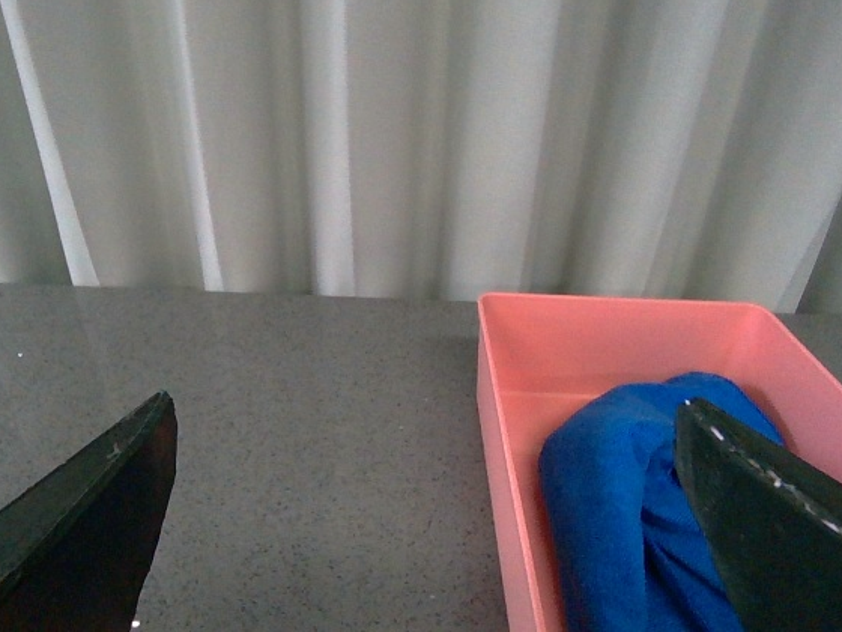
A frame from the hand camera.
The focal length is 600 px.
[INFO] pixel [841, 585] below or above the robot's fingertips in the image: below
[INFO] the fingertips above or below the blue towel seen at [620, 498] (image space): above
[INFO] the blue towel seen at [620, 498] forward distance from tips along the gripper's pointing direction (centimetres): 16.6
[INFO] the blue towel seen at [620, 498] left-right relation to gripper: right
